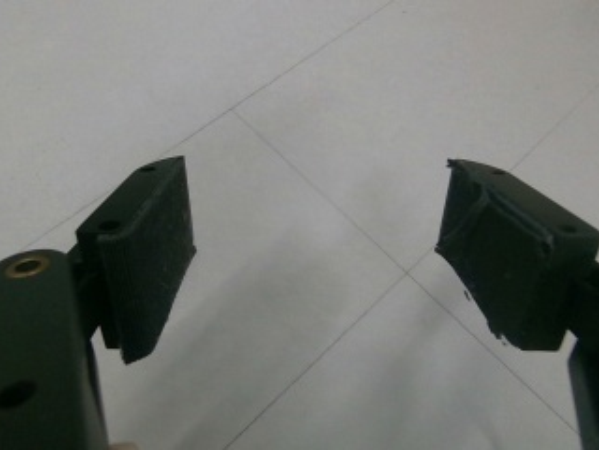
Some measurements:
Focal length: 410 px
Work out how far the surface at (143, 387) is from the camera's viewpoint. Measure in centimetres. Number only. 11.7
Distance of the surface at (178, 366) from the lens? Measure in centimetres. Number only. 12.0
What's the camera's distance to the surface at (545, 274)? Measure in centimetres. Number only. 7.7
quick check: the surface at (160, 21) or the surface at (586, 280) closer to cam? surface at (586, 280)
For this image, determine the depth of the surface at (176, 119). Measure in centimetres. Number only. 16.1
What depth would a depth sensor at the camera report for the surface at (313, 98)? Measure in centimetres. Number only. 16.5
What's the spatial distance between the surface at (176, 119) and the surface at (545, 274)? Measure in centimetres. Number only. 13.7
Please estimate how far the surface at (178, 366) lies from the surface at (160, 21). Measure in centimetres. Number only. 15.3
